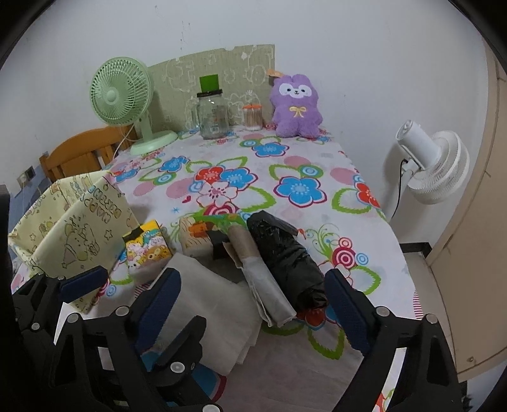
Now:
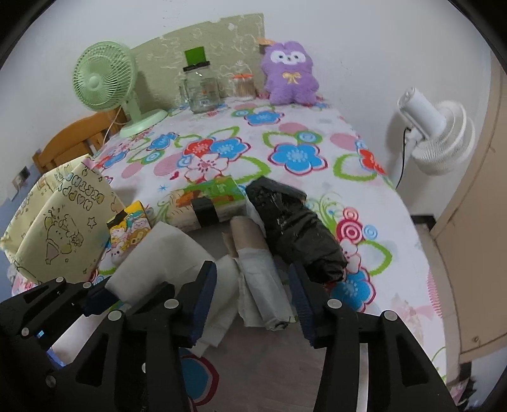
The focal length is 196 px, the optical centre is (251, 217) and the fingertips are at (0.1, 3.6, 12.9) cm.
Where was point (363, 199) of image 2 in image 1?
[357, 230]
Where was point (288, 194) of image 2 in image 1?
[284, 229]
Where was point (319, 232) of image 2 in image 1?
[308, 265]
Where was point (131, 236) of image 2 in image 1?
[148, 252]
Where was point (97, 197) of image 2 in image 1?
[115, 212]
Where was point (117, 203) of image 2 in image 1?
[132, 219]
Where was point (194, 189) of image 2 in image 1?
[207, 220]
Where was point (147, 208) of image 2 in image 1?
[161, 227]
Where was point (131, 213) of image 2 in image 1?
[147, 230]
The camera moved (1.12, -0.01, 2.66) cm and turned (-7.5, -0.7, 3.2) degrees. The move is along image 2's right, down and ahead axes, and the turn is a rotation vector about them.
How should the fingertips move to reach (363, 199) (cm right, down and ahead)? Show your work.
In image 1: (357, 230)
Lens distortion: too large to triangulate
Depth by eye: about 19.1 cm
Right of the camera: about 12.4 cm
Down from the camera: about -1.9 cm
From the fingertips = (right, down, depth) - fingertips = (12.4, -1.9, 19.1) - (0.1, 3.6, 12.9) = (12.3, -5.5, 6.2) cm
Between the fingers? no
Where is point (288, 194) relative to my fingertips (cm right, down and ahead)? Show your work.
In image 1: (284, 229)
Lens distortion: small
Without the rotation = (284, 229) rotated by (7.5, 0.7, -3.2) degrees = (286, 201)
Disparity in y = 201 - 194 = 7 px, too small to triangulate
Depth by eye: about 16.3 cm
Right of the camera = (x - centre x) * depth / focal length = (288 - 251) * 16.3 / 196 = 3.1 cm
Down from the camera = (y - centre y) * depth / focal length = (194 - 217) * 16.3 / 196 = -1.9 cm
From the fingertips = (right, down, depth) - fingertips = (3.1, -1.9, 16.3) - (0.1, 3.6, 12.9) = (3.0, -5.5, 3.4) cm
Between the fingers? no
